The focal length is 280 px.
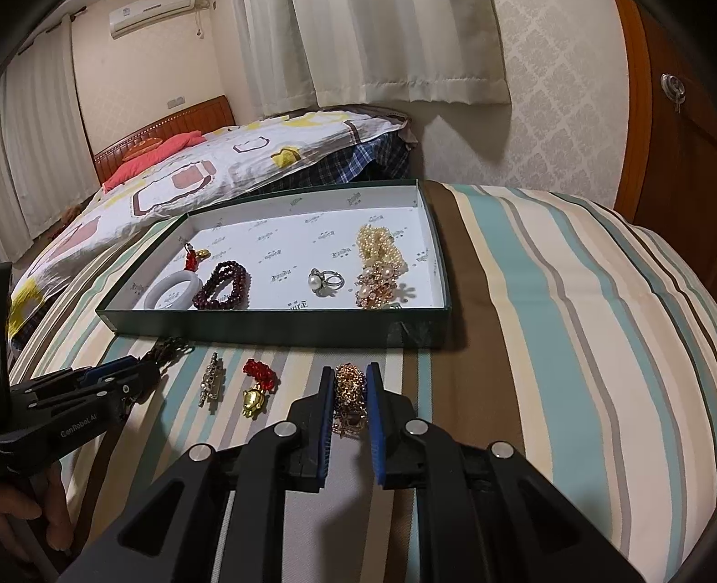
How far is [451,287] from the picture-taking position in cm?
20.6

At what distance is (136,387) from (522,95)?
0.920 m

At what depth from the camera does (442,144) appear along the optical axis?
81.9cm

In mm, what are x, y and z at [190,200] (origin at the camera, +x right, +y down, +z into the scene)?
(-418, -234, 584)

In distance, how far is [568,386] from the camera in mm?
129

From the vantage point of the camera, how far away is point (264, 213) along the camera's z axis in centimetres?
34.6

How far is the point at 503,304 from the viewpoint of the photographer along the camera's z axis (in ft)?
0.613

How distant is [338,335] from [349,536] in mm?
115

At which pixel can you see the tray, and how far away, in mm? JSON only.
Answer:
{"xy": [274, 320], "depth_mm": 165}

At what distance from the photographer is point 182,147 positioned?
160.1 cm

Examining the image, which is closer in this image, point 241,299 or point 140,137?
point 241,299

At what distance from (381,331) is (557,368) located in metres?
0.119

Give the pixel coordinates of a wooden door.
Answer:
(675,130)

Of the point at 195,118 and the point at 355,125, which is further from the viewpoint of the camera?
the point at 195,118

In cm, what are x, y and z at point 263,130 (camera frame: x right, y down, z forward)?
(-36.0, -62.6, 90.6)

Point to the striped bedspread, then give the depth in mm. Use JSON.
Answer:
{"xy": [563, 313], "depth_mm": 173}

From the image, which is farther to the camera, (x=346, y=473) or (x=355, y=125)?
(x=355, y=125)

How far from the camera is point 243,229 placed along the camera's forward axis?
1.114 ft

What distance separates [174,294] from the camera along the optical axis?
0.820 ft

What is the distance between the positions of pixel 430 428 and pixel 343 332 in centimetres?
9.9
